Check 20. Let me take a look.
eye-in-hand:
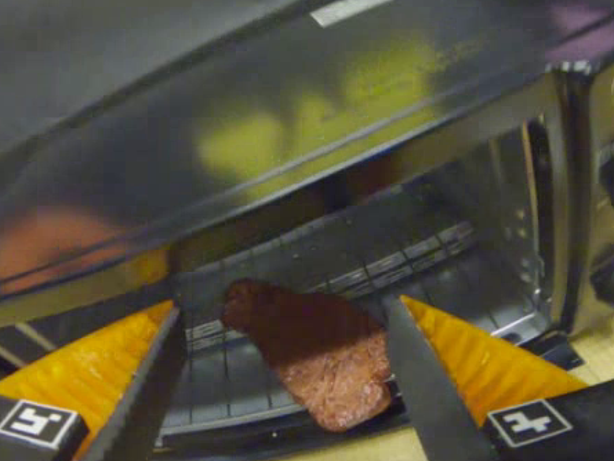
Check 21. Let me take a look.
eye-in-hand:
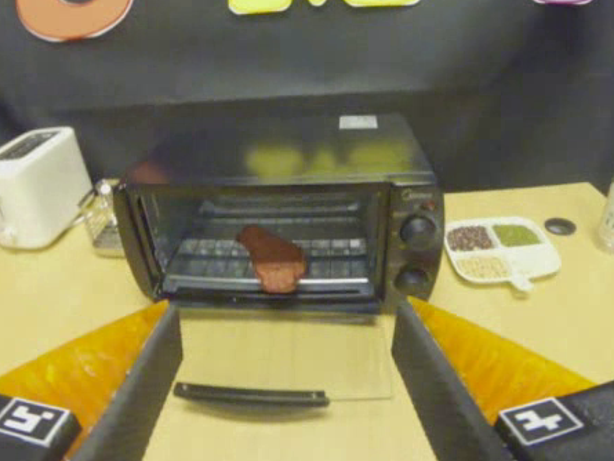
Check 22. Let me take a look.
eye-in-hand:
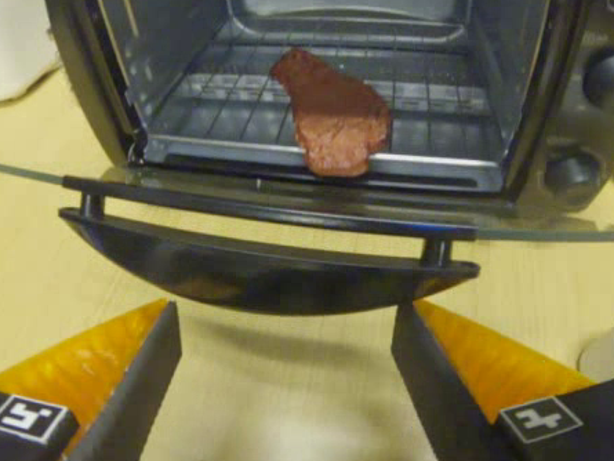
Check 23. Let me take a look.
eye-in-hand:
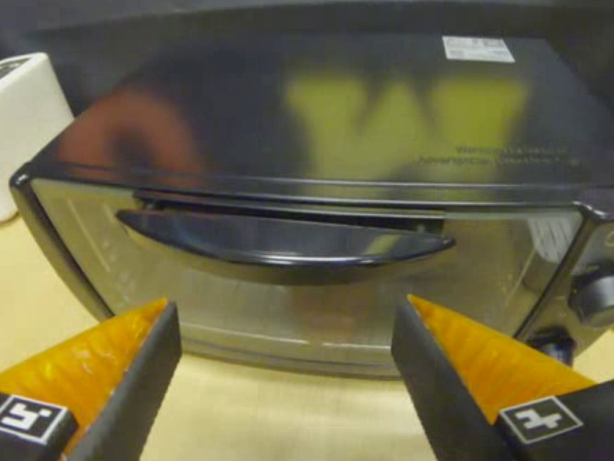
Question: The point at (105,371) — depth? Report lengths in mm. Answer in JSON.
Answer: {"estimate_mm": 105}

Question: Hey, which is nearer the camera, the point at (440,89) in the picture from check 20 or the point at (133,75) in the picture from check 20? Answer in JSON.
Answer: {"estimate": "point at (440,89) in the picture from check 20"}

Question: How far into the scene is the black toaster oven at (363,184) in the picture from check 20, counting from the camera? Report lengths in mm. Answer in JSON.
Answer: {"estimate_mm": 109}

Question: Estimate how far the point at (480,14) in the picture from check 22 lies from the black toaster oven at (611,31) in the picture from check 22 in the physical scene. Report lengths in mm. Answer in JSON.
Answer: {"estimate_mm": 206}

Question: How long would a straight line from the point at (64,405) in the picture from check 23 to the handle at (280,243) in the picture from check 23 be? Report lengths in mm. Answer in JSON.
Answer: {"estimate_mm": 99}

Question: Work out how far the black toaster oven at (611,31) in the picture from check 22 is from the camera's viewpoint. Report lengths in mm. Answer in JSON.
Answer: {"estimate_mm": 153}

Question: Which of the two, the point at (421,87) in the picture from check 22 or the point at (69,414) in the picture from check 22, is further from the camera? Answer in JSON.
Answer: {"estimate": "point at (421,87) in the picture from check 22"}

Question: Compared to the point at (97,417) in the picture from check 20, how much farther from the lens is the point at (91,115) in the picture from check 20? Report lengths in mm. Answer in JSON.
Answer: {"estimate_mm": 373}

